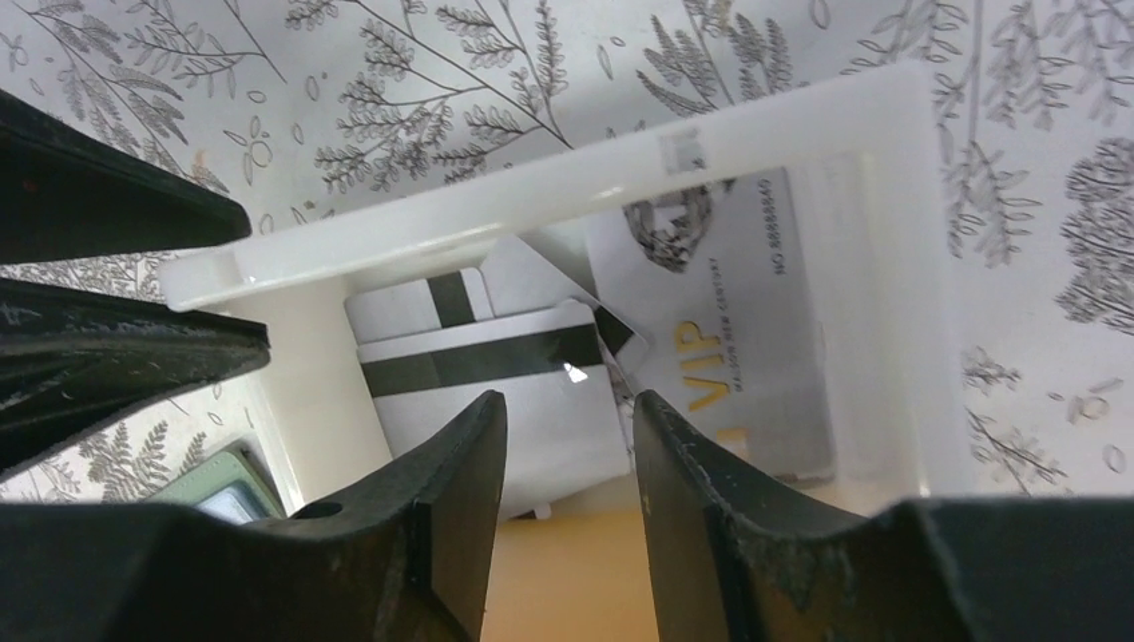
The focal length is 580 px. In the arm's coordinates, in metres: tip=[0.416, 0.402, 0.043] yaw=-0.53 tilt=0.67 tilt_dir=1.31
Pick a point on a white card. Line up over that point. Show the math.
White card: pixel (443, 301)
Spot straight below the gripper: (586, 371)
Error right in the image ≈ -0.047 m
Error up in the image ≈ 0.017 m
Image right, in the arm's axes = (cos(yaw), sin(yaw)) = (cos(-0.53), sin(-0.53)) = (0.863, -0.506)
Image up, in the arm's axes = (-sin(yaw), cos(yaw)) = (0.506, 0.863)
Move = error right × image right + error up × image up = -0.047 × (0.863, -0.506) + 0.017 × (0.506, 0.863) = (-0.032, 0.038) m
New position = tip + move = (0.416, 0.402) + (-0.032, 0.038) = (0.384, 0.440) m
Distance to move = √((-0.032)² + 0.038²) = 0.050 m
Already lined up (within 0.02 m)? 0.050 ≥ 0.02, so no
